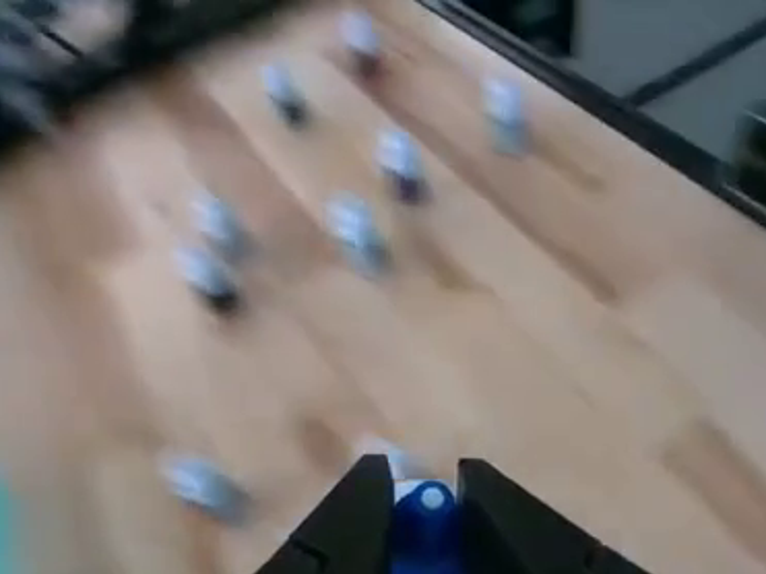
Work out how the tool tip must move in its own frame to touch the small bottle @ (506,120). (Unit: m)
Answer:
0.078 to the right, 0.066 up, 0.394 forward
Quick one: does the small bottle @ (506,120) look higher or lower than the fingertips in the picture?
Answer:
higher
